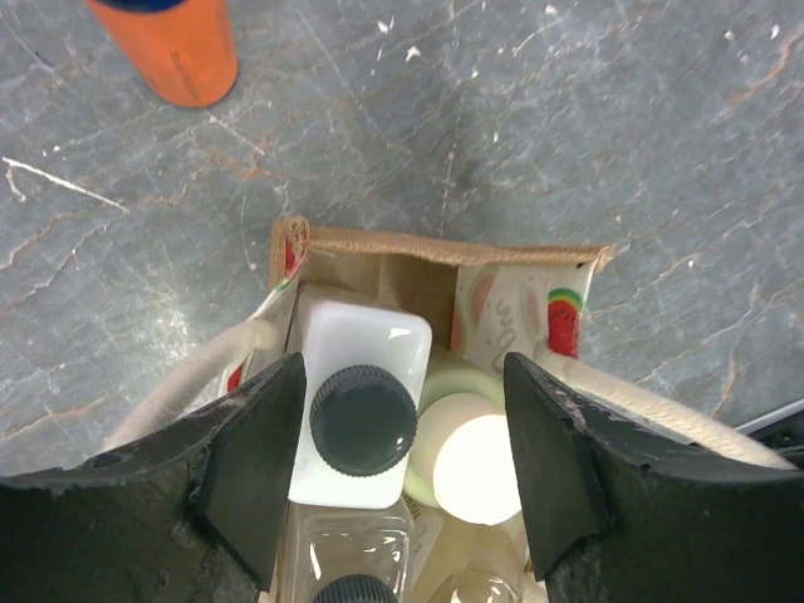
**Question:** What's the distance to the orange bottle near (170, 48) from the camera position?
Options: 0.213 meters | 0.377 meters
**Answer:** 0.213 meters

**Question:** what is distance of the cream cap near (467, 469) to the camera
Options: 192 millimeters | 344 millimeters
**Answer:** 192 millimeters

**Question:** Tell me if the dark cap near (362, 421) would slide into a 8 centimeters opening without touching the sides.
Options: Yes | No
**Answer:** Yes

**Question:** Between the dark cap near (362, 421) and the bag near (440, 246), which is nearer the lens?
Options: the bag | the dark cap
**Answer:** the dark cap

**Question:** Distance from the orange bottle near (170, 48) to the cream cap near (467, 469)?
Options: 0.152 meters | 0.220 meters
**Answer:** 0.220 meters

